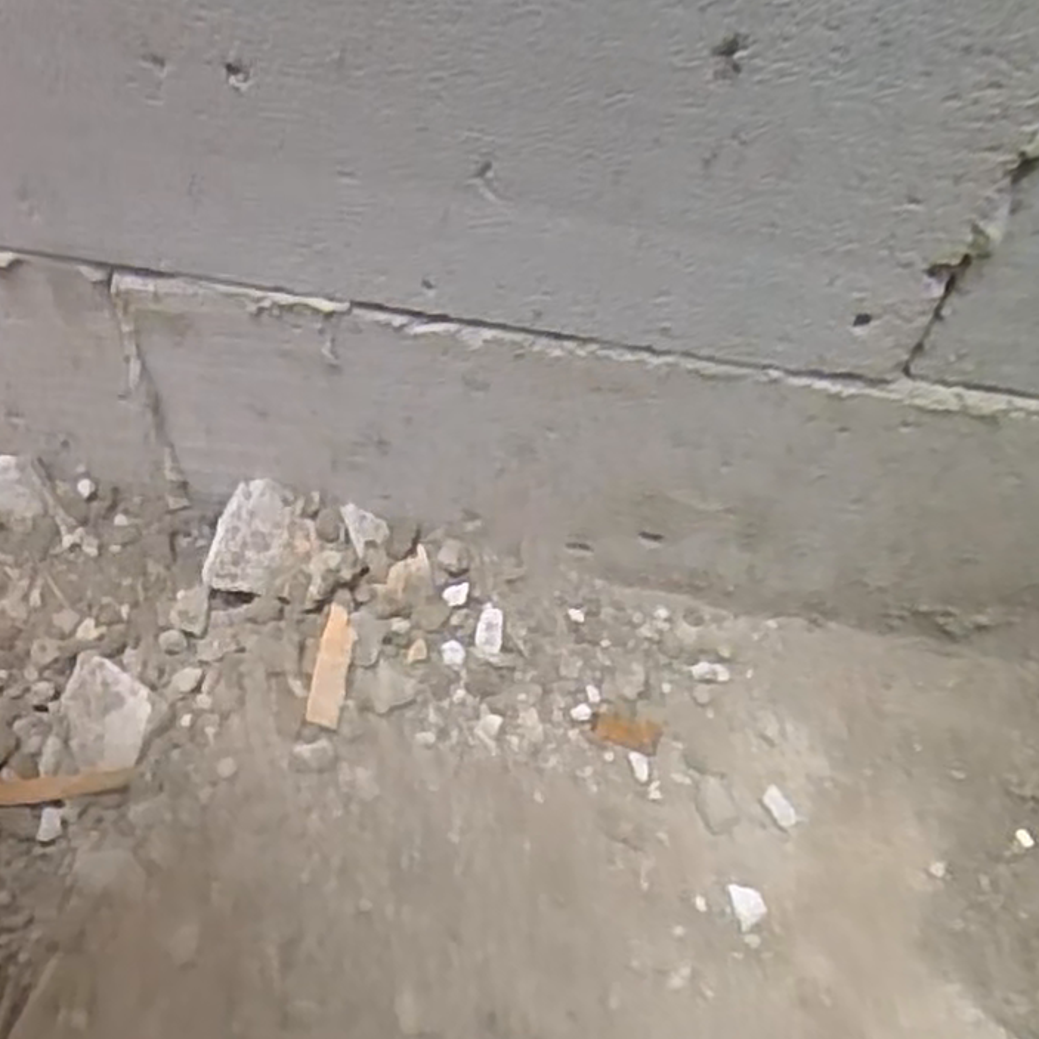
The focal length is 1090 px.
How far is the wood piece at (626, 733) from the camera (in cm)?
53.9
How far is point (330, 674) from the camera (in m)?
0.531
